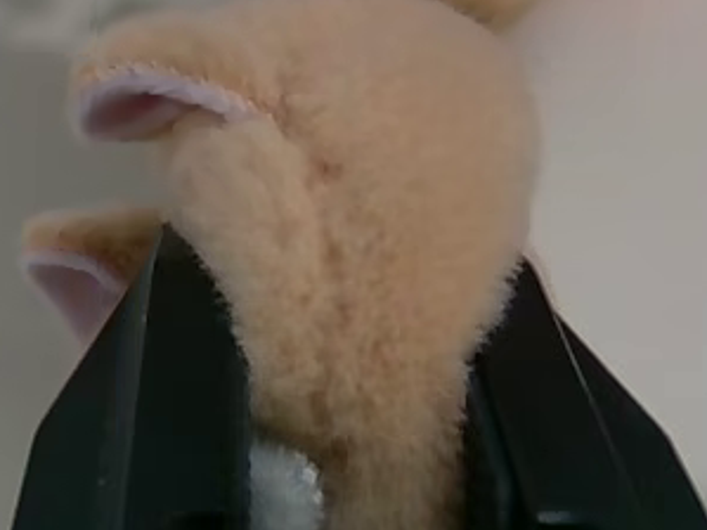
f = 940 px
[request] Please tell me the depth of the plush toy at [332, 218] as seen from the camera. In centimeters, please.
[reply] approximately 6.9 cm
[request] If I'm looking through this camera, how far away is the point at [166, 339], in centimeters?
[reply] approximately 6.4 cm
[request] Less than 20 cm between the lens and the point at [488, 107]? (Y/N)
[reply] Y
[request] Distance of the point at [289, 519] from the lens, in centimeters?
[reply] approximately 6.7 cm
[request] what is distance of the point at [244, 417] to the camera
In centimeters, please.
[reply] approximately 6.1 cm
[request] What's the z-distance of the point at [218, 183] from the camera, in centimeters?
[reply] approximately 7.1 cm
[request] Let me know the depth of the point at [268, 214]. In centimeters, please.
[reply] approximately 6.9 cm
